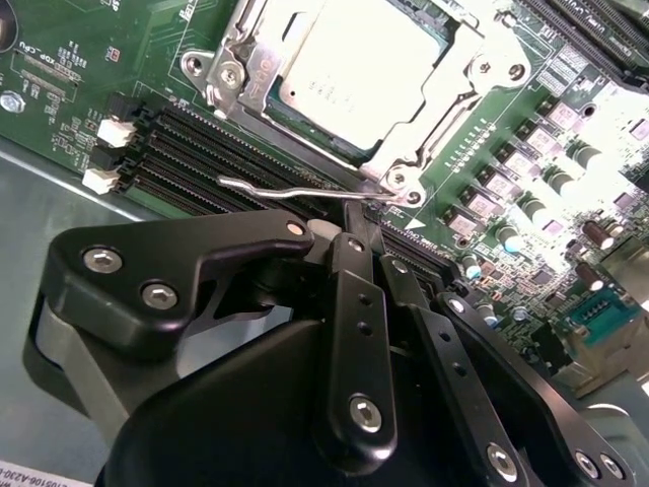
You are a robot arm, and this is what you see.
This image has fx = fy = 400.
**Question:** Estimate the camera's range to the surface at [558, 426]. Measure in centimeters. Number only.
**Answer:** 8.3

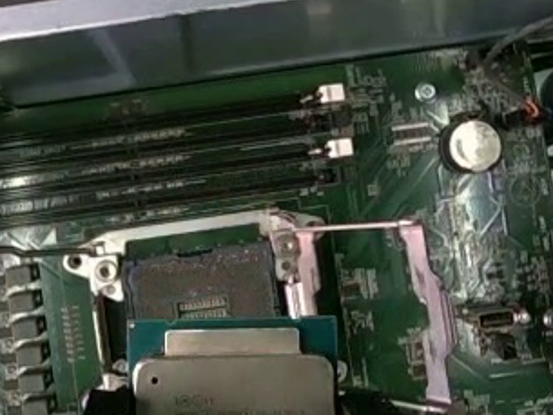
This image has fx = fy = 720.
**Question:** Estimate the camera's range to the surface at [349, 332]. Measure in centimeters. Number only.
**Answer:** 28.9

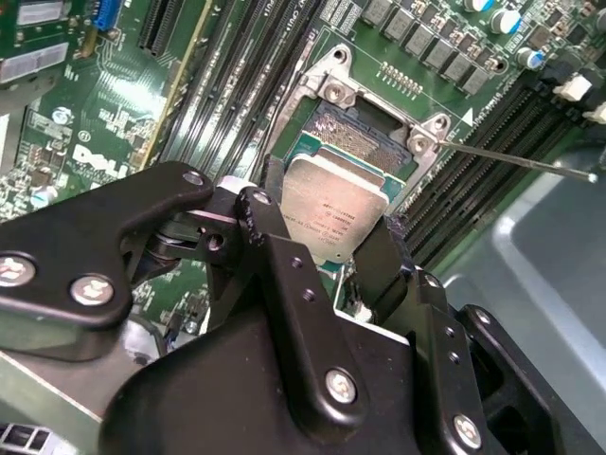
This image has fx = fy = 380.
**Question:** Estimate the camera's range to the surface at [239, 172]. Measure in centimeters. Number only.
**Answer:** 18.0

